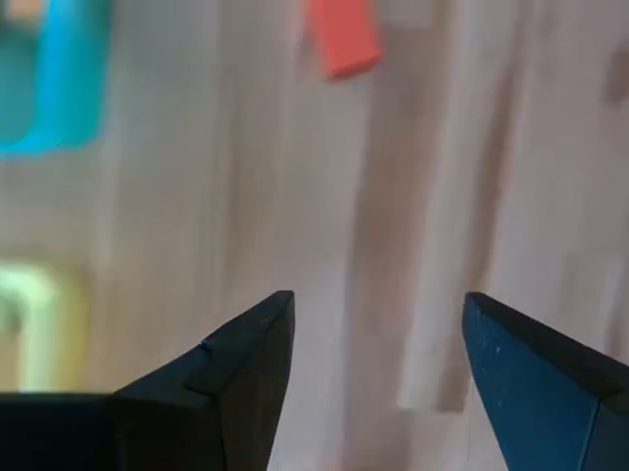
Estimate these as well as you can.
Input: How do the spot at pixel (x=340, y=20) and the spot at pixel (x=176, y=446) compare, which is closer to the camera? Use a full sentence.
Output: The nearer to the camera, of the spot at pixel (x=340, y=20) and the spot at pixel (x=176, y=446), is the spot at pixel (x=176, y=446).
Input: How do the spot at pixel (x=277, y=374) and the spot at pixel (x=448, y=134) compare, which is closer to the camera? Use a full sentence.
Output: The nearer to the camera, of the spot at pixel (x=277, y=374) and the spot at pixel (x=448, y=134), is the spot at pixel (x=277, y=374).
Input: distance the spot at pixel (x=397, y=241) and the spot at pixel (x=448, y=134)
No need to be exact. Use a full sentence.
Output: The distance separating the spot at pixel (x=397, y=241) and the spot at pixel (x=448, y=134) is roughly 0.07 m.
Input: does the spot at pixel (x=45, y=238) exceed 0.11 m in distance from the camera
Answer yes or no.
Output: yes
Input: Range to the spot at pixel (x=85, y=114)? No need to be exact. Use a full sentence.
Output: Measured from the camera, the spot at pixel (x=85, y=114) is 0.22 m away.
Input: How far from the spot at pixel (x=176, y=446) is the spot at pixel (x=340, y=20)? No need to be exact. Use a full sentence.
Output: A straight line from the spot at pixel (x=340, y=20) to the spot at pixel (x=176, y=446) would be 0.23 m long.
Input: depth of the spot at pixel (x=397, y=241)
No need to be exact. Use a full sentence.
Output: Measured from the camera, the spot at pixel (x=397, y=241) is 0.24 m away.
